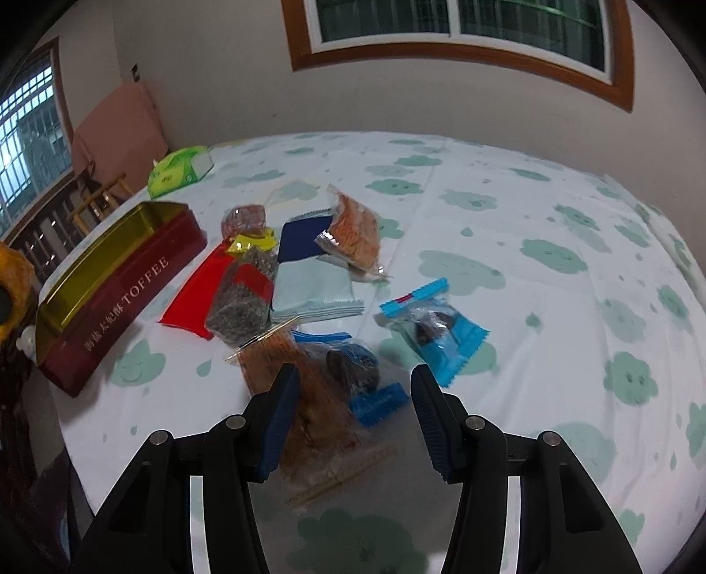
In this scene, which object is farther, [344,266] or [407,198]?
[407,198]

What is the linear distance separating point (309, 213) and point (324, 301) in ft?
0.376

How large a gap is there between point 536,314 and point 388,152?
1.158ft

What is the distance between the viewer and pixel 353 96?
3.286ft

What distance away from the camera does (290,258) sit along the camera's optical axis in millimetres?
201

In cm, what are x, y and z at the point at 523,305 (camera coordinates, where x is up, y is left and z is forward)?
(-0.5, -12.1, 16.8)

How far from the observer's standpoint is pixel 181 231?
0.228 metres

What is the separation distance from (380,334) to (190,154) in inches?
21.20

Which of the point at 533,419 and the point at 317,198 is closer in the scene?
the point at 533,419

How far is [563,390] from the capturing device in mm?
121

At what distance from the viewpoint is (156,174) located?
0.424m

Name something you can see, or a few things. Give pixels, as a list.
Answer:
- clear orange-snack bag (309, 398)

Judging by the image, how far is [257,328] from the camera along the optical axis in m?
0.160

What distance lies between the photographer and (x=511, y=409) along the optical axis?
0.399ft

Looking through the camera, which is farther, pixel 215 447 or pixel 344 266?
pixel 344 266

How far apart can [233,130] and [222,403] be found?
185.9cm

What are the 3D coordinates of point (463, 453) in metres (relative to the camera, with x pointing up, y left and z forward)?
(-0.046, -0.032, 0.066)

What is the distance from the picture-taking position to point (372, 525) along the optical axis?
0.302ft
